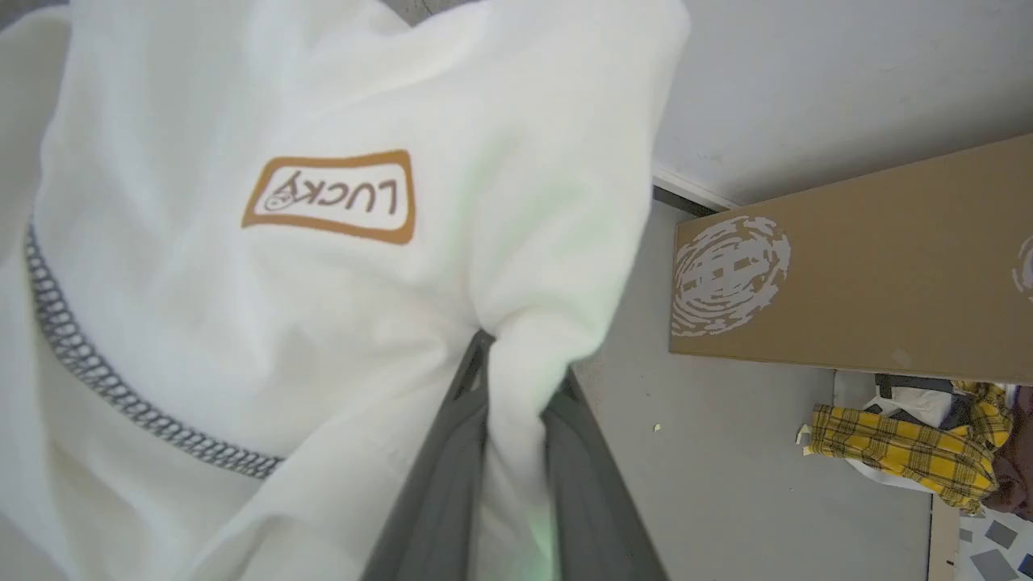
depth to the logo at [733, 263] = 0.634 m.
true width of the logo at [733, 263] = 0.173 m.
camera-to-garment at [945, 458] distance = 0.718 m.
